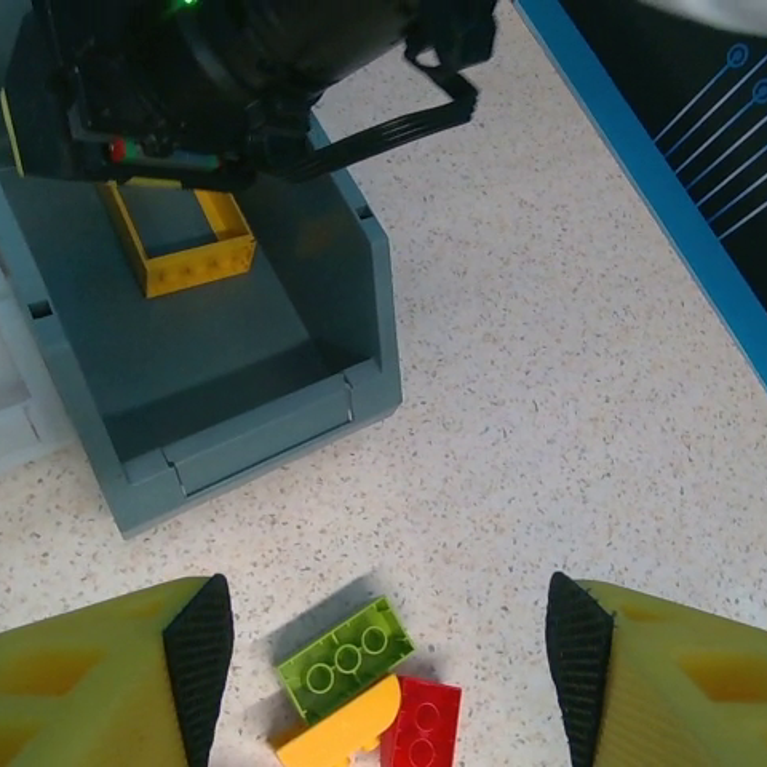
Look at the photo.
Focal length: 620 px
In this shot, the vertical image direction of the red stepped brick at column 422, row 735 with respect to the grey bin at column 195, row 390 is down.
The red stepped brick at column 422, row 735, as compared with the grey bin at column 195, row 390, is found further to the right in the image.
